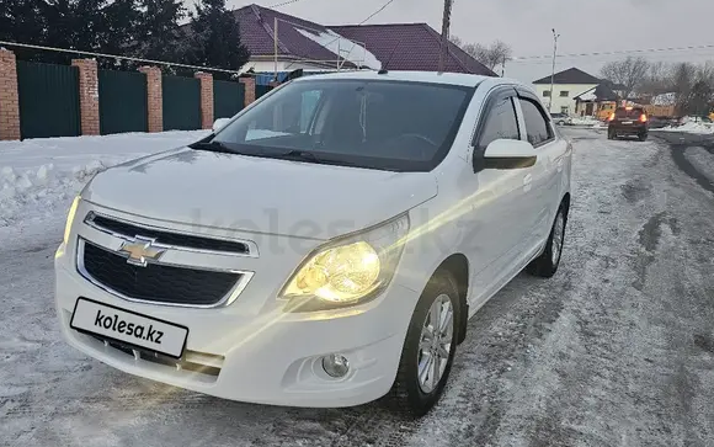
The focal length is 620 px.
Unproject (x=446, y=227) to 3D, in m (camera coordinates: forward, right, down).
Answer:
(2.98, 0.43, 0.02)

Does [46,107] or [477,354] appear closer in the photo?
[477,354]

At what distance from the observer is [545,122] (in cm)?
550

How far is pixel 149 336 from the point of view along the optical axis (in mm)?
2500

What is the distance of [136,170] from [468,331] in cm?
234

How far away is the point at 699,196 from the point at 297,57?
24631mm

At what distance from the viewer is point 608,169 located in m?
15.1

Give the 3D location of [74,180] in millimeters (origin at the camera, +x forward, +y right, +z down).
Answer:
(8683, -4006, -610)

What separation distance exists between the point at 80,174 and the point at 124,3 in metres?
18.8

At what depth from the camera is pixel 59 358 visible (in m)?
3.33

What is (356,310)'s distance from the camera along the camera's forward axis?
248 cm

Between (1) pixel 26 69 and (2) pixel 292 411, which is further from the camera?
(1) pixel 26 69

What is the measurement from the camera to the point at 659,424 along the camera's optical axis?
3.06m

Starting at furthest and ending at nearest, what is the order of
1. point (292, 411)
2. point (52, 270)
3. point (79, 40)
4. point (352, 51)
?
point (352, 51) > point (79, 40) > point (52, 270) > point (292, 411)

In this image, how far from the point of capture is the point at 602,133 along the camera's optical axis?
37383 mm

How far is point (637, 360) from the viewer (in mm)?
3814

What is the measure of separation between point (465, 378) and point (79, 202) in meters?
2.23

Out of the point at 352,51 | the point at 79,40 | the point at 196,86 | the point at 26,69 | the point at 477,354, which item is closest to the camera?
the point at 477,354

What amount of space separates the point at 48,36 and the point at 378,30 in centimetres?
2799

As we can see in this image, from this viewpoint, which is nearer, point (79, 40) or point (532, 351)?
point (532, 351)

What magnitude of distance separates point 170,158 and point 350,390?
66.5 inches

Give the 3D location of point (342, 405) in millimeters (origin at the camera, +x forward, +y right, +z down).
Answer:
(2559, -59, 756)

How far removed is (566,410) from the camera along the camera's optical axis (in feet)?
10.3
